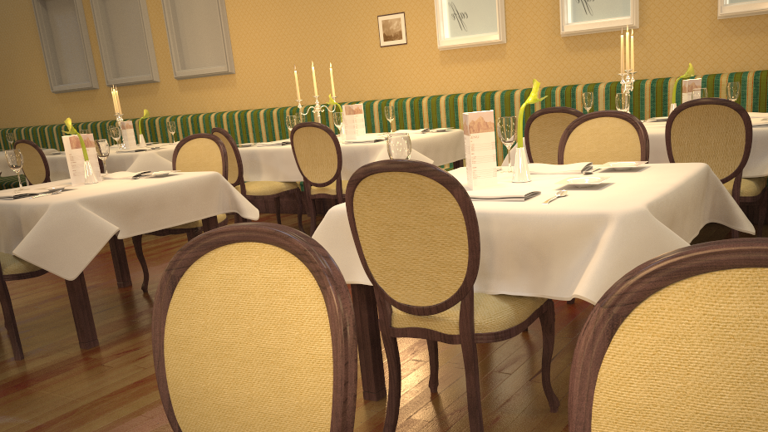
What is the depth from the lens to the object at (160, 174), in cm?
428.2
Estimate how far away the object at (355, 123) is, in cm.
595.8
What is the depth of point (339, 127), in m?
5.70
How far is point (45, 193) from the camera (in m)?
3.78
